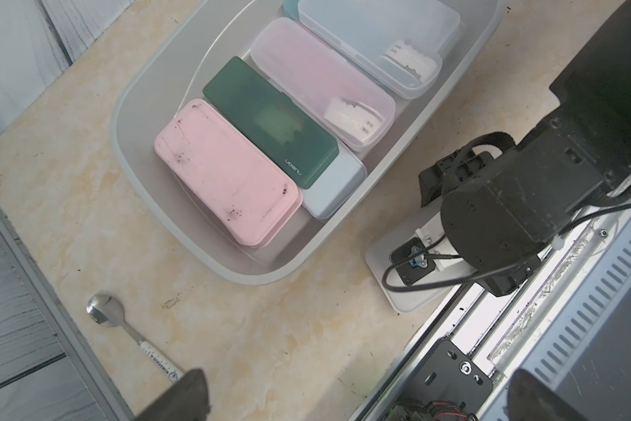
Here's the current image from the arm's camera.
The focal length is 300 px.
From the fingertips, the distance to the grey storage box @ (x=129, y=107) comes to 44.4 centimetres.
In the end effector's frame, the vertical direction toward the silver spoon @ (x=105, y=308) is down.
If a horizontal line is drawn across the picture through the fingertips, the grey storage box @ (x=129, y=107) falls above it.
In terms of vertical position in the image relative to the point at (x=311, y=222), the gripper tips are further down.
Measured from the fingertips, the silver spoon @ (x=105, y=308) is 44.9 centimetres away.
